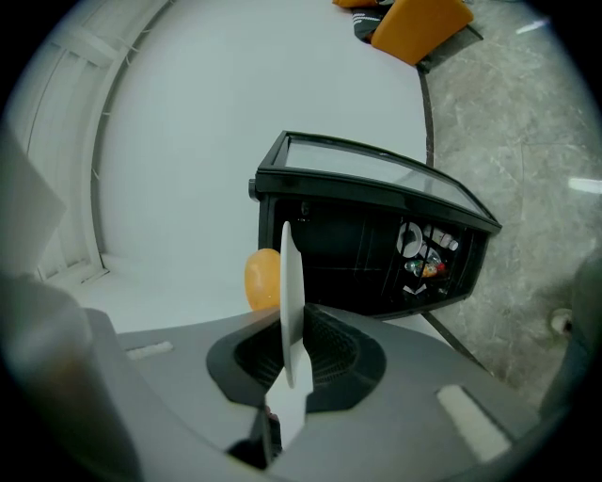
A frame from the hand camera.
Prompt: What's the distance to the surface at x=415, y=156 from the camera position (m)? Just the number.
Response: 0.674

Prompt: What's the distance to the surface at x=192, y=187 from the camera position (m)? Just the number.
Response: 0.629

Prompt: What's the distance to the surface at x=220, y=185 from the camera position (m)? Just the number.
Response: 0.639

Prompt: What's the distance to the surface at x=337, y=224 from the camera position (m)? Just the number.
Response: 0.605

